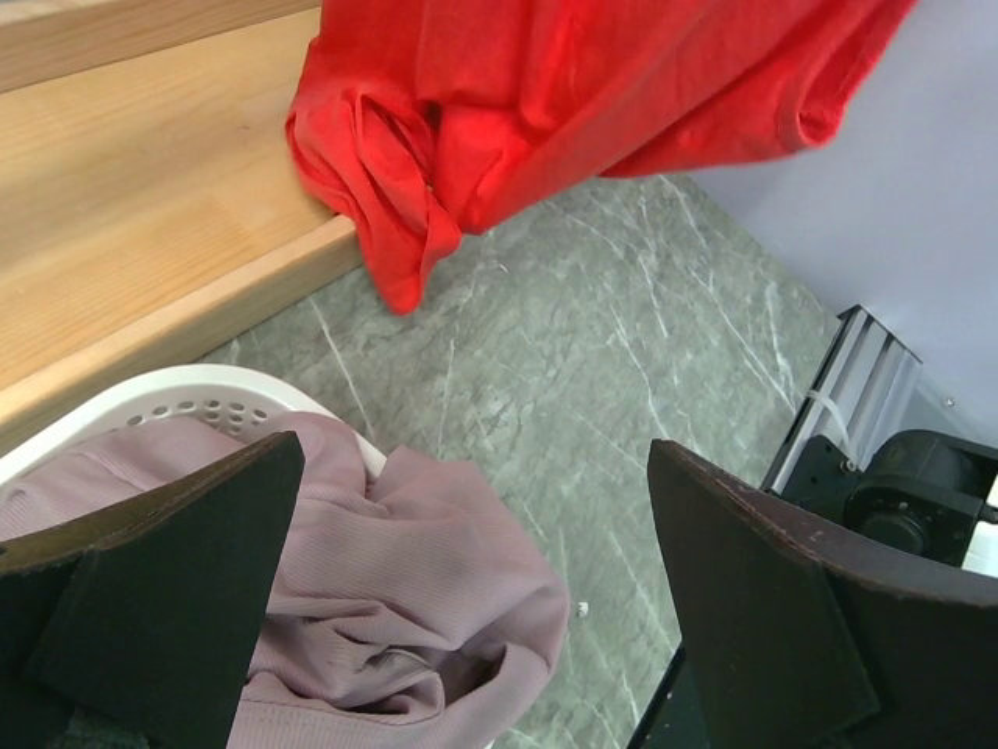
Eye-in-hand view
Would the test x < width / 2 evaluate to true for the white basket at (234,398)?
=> yes
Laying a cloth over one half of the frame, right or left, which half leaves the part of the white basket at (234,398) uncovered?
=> right
